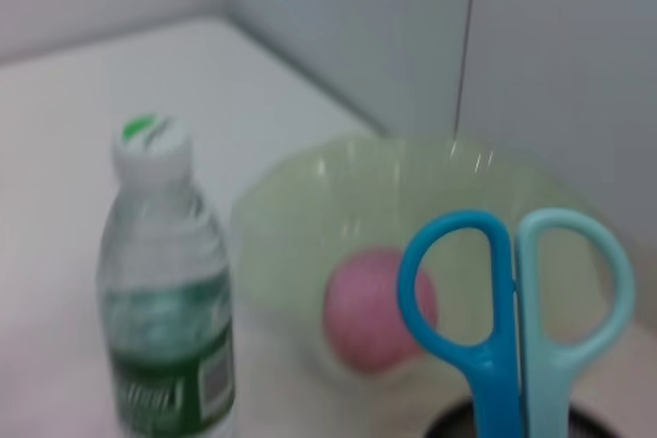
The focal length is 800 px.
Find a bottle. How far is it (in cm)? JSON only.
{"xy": [162, 279], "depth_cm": 34.1}
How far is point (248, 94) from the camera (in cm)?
73.2
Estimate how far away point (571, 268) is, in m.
0.454
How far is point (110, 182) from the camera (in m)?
0.611
